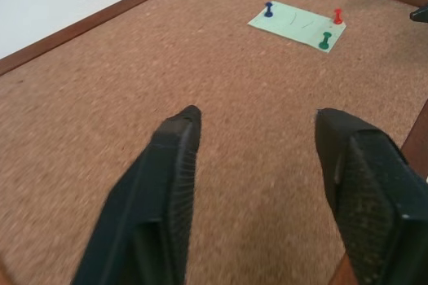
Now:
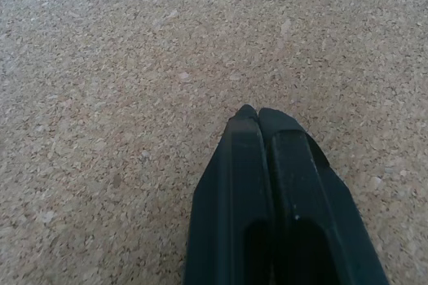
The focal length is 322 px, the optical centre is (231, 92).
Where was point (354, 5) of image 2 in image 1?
[363, 69]
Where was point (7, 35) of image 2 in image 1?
[173, 45]
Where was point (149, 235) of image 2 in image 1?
[240, 144]
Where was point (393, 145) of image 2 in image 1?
hidden
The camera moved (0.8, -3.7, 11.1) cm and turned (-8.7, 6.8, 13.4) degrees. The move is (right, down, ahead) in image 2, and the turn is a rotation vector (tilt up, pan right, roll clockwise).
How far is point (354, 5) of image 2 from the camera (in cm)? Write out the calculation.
Match in image 1: (363, 69)
Lens distortion: small
With the camera's turn undone = (363, 69) rotated by (8.7, -6.8, -13.4) degrees = (309, -4)
Shift in x = 309 - 354 = -45 px
Pixels from centre = 309 - 231 = 78 px
Depth = (focal length · move right - pixels from centre · move ahead) / shift = (322 · 0.8 - 78 · 11.1) / (-45) = (257.6 - 865.8) / (-45) = -608.2 / (-45) = 13.5 cm
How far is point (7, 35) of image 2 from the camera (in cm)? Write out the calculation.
Match in image 1: (173, 45)
Lens distortion: small
With the camera's turn undone = (173, 45) rotated by (8.7, -6.8, -13.4) degrees = (114, 12)
Shift in x = 114 - 7 = 107 px
Pixels from centre = 114 - 231 = -117 px
Depth = (focal length · move right - pixels from centre · move ahead) / shift = (322 · 0.8 - (-117) · 11.1) / 107 = (257.6 - (-1298.7)) / 107 = 1556.3 / 107 = 14.5 cm
